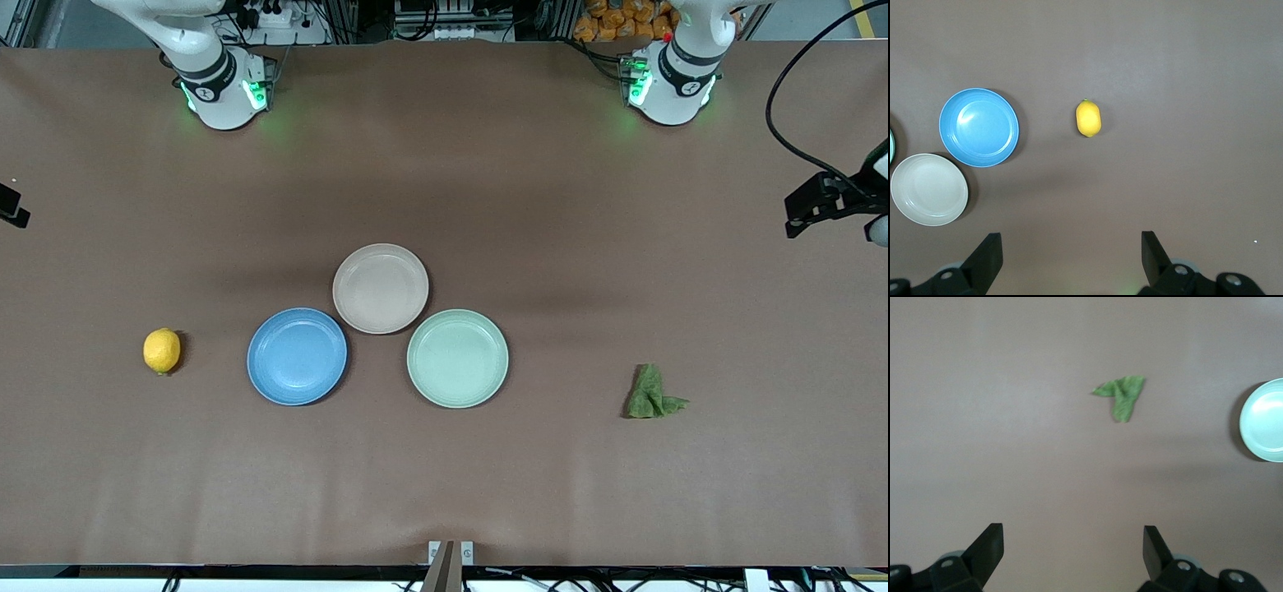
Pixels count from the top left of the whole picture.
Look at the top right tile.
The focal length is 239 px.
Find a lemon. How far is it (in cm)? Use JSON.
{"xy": [1089, 118], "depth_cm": 55.6}
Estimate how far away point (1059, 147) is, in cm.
62.7
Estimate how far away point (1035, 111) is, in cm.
61.0
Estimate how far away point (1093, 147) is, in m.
0.628
